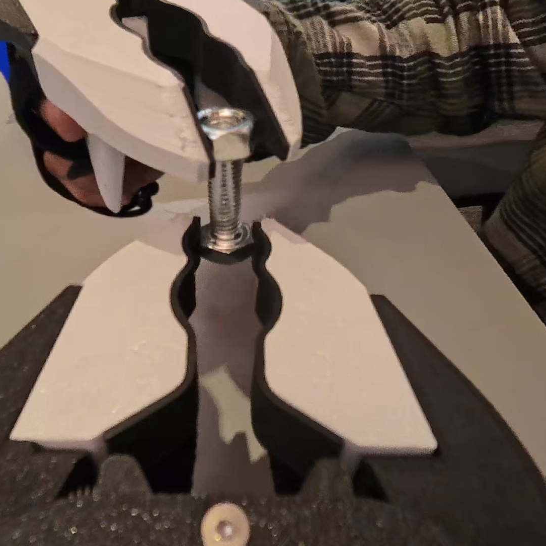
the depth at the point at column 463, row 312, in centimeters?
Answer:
25.8 cm
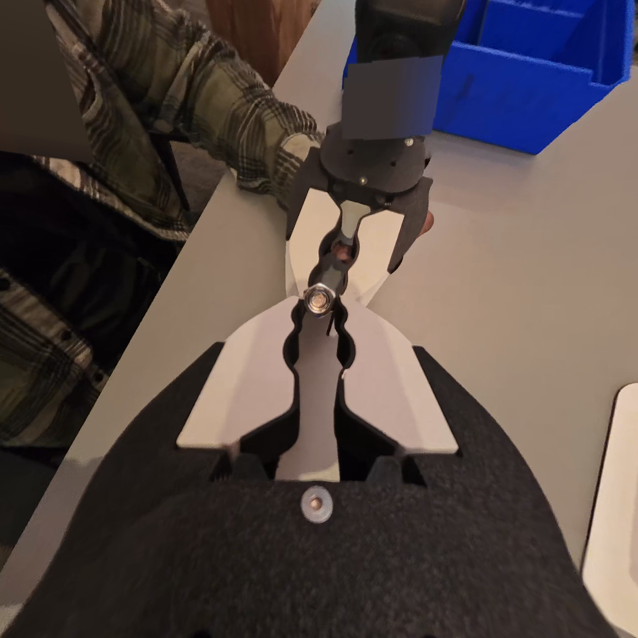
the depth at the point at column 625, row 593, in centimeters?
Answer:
24.3 cm
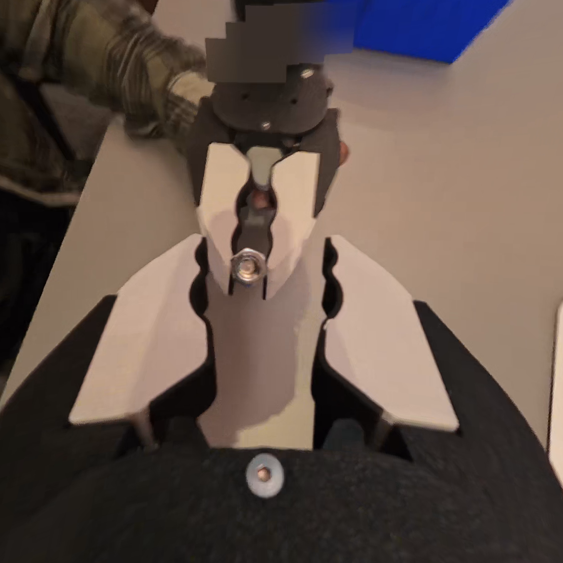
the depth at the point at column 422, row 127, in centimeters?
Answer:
37.1 cm
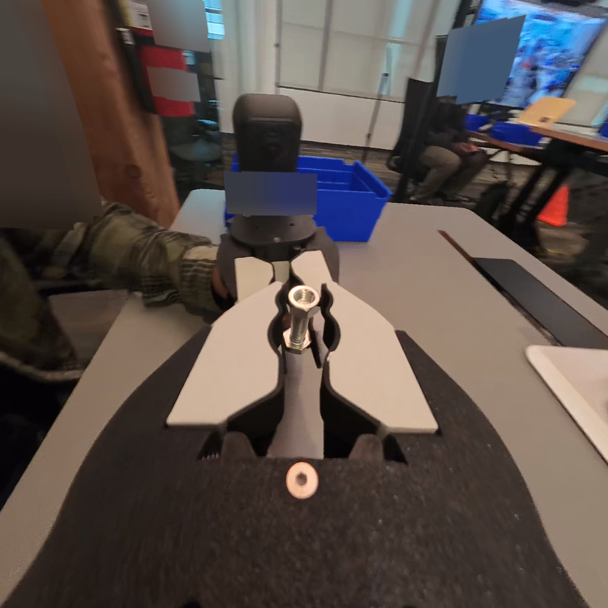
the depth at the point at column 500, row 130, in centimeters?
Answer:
193.0 cm
